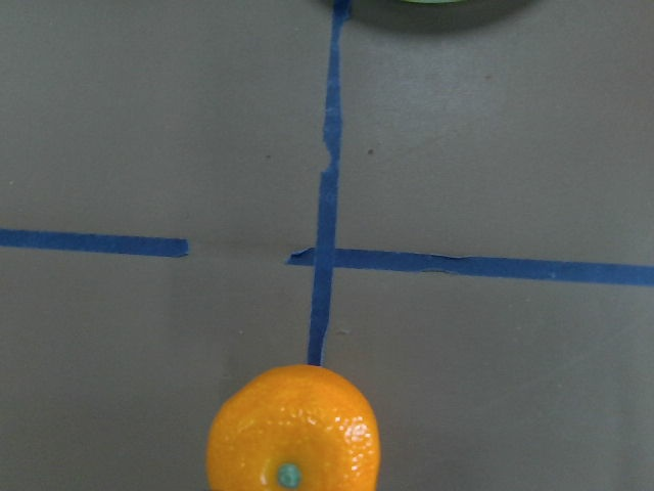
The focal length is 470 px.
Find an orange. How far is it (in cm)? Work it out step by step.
Location: (298, 429)
Edges: (212, 428), (376, 428)
Size in pixels = 376 − 212 = 164 px
Real size ≈ 6.7 cm
Distance from the camera = focal length × real size ÷ size in pixels = 470 × 6.7 ÷ 164 = 19.2 cm
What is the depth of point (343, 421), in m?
0.185
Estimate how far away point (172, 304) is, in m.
0.248
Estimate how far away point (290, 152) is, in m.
0.255
